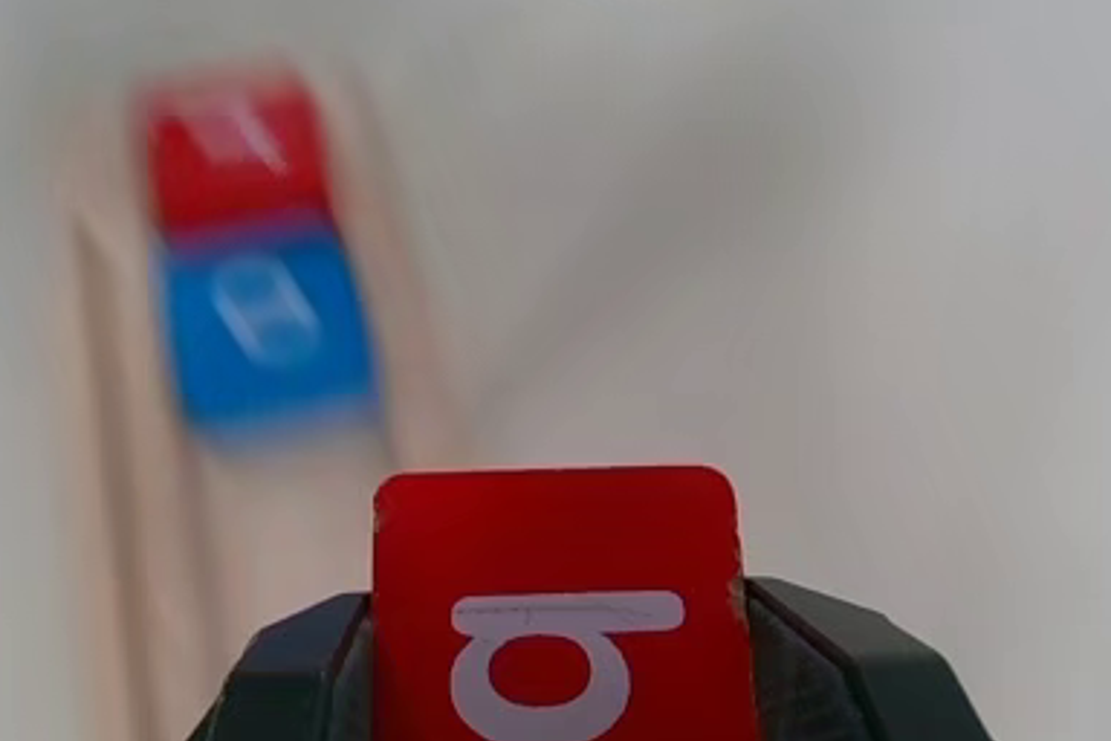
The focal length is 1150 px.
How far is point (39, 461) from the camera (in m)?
0.206
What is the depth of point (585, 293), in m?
0.216
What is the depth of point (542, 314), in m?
0.213
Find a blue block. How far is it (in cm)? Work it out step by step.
Pixel: (264, 308)
Opposite edges: (172, 347), (363, 315)
Size in the image = √((363 - 172)² + (347 - 315)²) = 194 px
Real size ≈ 3.5 cm
Depth = focal length × real size / size in the image = 1150 × 3.5 / 194 = 20.7 cm
